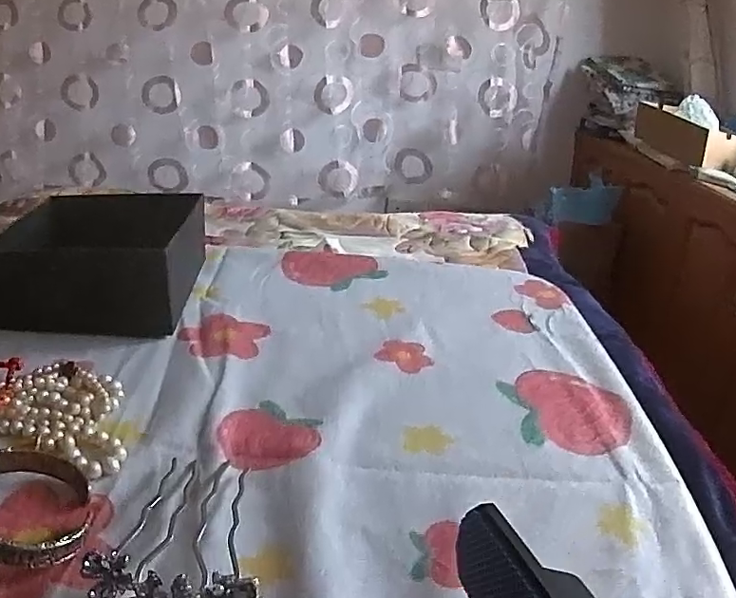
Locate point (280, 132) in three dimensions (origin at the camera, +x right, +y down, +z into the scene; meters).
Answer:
(-0.305, -0.623, 2.111)

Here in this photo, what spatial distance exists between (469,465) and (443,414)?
4.0cm

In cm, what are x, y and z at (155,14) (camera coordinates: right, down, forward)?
(-71.6, -106.9, 187.4)

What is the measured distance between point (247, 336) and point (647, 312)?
1.649 metres

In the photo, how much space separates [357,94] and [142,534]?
81.25 inches

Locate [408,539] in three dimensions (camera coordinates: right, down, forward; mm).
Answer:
(19, 93, 216)

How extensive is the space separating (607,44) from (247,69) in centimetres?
142.3

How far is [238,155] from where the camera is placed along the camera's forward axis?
212.9 cm

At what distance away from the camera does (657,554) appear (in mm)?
216

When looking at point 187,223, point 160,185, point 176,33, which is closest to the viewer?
point 187,223

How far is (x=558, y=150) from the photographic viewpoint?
2196mm

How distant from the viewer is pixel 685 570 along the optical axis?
207 millimetres

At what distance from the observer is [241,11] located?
75.28 inches

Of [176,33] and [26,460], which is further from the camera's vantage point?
[176,33]

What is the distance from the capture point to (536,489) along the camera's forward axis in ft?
0.822

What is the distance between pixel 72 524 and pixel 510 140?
7.183 ft

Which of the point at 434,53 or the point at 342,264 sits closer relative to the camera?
the point at 342,264

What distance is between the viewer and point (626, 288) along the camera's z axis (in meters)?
1.821

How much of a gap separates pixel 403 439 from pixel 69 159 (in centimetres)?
221.7

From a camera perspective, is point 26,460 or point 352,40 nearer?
point 26,460

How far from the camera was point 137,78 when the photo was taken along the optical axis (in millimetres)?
1965

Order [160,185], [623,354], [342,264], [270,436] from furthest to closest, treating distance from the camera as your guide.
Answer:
[160,185], [623,354], [342,264], [270,436]

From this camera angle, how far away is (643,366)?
93.0 cm
